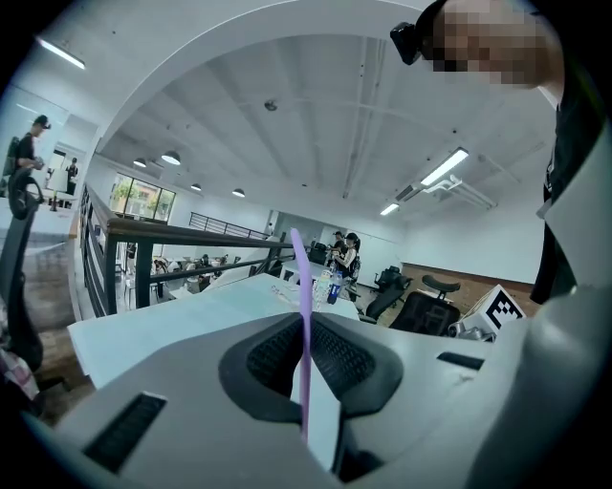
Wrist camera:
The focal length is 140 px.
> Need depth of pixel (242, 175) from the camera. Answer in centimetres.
577.7
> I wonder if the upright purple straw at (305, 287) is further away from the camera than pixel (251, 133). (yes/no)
no
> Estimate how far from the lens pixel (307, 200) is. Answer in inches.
224.1
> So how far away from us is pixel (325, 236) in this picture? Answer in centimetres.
568.6
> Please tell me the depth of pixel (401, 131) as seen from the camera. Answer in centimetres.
200.7
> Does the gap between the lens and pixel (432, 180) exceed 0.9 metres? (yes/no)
yes
